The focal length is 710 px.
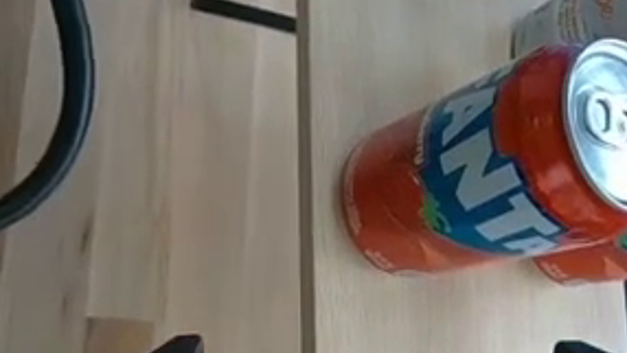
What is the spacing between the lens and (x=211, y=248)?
42.6cm

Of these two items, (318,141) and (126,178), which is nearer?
(318,141)

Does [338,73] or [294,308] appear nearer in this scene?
[338,73]

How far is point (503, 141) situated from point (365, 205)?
0.078 meters

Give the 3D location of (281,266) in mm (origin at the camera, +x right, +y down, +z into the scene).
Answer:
(-20, 57, 448)

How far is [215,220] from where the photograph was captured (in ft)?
1.419

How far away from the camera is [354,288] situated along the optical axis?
11.61 inches

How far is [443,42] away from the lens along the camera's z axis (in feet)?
1.164

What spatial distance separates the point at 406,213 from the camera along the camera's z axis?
0.257 m

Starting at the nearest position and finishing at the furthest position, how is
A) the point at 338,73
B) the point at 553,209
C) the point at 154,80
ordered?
the point at 553,209 < the point at 338,73 < the point at 154,80

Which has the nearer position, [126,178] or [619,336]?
[619,336]

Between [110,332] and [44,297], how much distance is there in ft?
0.129

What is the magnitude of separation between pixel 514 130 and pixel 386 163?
2.60 inches

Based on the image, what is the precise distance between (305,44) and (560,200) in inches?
5.87

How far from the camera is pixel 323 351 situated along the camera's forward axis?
281 mm

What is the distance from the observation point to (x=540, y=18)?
36.3 centimetres

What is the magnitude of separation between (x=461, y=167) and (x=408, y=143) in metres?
0.033

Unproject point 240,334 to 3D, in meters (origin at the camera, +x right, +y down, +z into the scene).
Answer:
(-0.044, 0.095, 0.422)

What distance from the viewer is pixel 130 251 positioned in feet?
1.317

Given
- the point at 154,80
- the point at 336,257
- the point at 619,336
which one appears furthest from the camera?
the point at 154,80

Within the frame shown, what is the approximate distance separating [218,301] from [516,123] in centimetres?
25.8

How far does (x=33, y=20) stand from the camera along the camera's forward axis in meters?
0.406

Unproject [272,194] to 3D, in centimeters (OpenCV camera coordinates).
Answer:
(-2.6, 1.2, 45.7)
